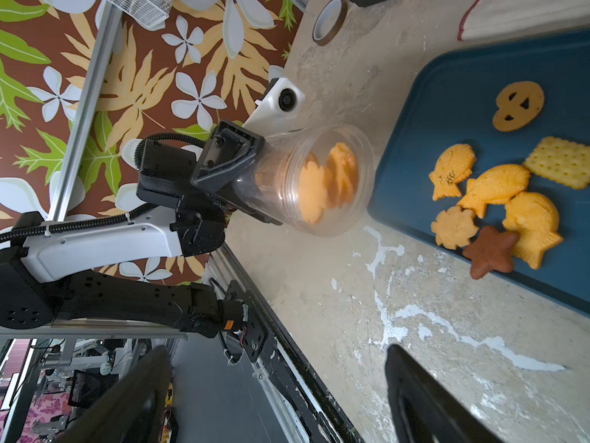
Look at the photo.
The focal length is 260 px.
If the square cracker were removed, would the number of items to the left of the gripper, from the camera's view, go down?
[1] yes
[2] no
2
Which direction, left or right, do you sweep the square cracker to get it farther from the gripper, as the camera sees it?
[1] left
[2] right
2
